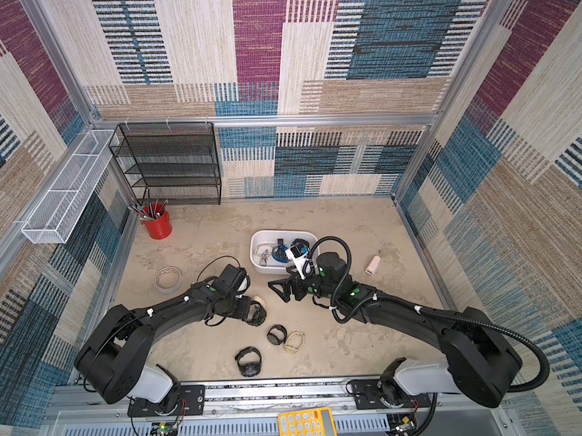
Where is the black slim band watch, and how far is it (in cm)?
(277, 335), 85.6 cm
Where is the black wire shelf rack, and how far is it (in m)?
(187, 170), 1.155 m
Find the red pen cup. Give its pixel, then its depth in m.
(159, 227), 1.096 m
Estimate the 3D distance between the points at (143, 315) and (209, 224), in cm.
67.8
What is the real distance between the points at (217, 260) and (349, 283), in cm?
41.5
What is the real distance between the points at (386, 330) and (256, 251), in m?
0.498
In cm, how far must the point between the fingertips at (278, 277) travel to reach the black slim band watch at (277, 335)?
18.6
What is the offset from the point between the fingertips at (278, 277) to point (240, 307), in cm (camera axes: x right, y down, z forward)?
-11.0, 8.1, -4.0
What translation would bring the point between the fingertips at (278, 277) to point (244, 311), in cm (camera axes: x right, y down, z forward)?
-10.0, 8.9, -4.8
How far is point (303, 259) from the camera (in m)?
0.744
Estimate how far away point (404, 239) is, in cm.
109.3
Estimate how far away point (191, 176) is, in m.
1.175
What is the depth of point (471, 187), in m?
0.841
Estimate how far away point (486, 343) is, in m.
0.450
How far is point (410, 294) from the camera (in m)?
0.941
